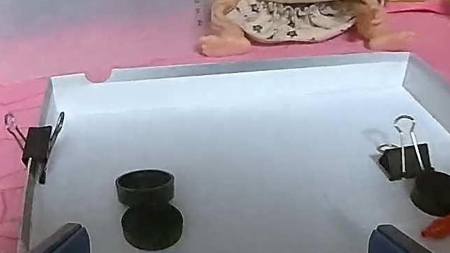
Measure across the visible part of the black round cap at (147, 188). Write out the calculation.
True size ≈ 3.3 cm
Edges: (115, 188), (173, 188)
Apparent size = 173 − 115 = 58 px
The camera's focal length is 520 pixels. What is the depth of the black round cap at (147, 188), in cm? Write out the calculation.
Depth = focal length × true size ÷ apparent size = 520 × 3.3 ÷ 58 = 29.6 cm
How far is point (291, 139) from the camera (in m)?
0.37
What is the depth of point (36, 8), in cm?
45.9
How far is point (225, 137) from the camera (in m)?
0.37
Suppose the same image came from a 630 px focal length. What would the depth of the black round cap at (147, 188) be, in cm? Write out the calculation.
Depth = focal length × true size ÷ apparent size = 630 × 3.3 ÷ 58 = 35.8 cm
